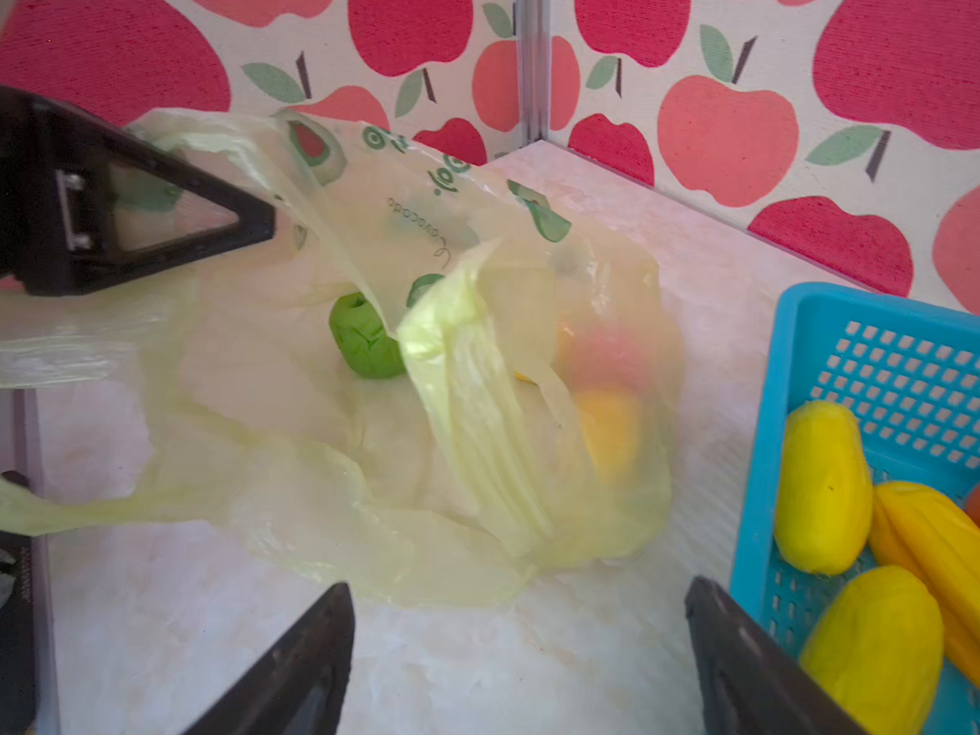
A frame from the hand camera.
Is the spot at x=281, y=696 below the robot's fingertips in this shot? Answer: Yes
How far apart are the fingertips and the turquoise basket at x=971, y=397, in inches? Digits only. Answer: 14
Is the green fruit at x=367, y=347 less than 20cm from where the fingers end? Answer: No
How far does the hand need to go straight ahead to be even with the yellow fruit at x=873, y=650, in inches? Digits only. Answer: 3
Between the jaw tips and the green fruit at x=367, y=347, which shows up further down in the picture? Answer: The jaw tips
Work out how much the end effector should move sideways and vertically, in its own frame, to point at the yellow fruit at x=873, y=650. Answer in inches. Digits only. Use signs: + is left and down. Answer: [-7, 5]
